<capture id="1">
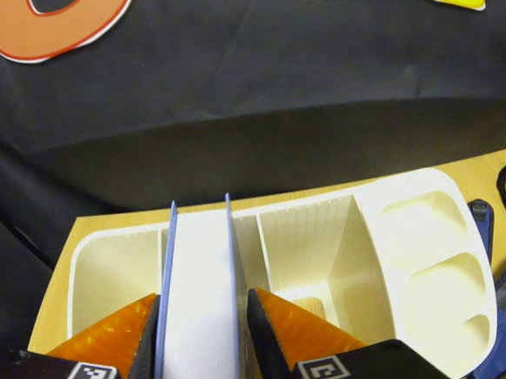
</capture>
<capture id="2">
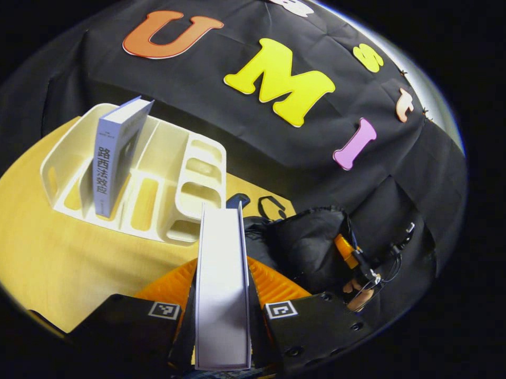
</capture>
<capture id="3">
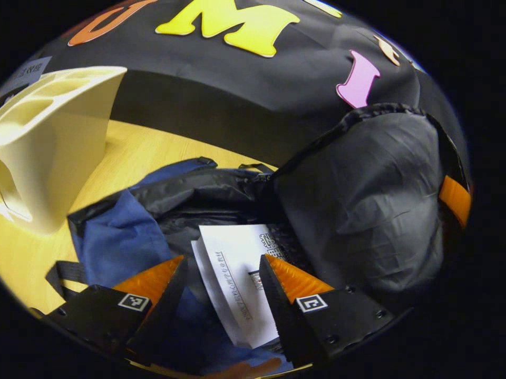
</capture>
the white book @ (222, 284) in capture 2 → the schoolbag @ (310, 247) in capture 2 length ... 14.7 in
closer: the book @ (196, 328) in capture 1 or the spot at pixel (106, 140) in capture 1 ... the book @ (196, 328) in capture 1
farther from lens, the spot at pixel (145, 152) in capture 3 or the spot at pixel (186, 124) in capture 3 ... the spot at pixel (186, 124) in capture 3
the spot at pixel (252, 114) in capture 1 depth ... 13.8 in
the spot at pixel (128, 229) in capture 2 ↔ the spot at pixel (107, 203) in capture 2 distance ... 3.4 in
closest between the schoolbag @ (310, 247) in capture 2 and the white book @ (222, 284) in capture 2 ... the white book
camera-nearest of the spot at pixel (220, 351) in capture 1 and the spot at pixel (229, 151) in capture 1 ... the spot at pixel (220, 351) in capture 1
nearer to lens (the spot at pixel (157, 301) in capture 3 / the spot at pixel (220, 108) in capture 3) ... the spot at pixel (157, 301) in capture 3
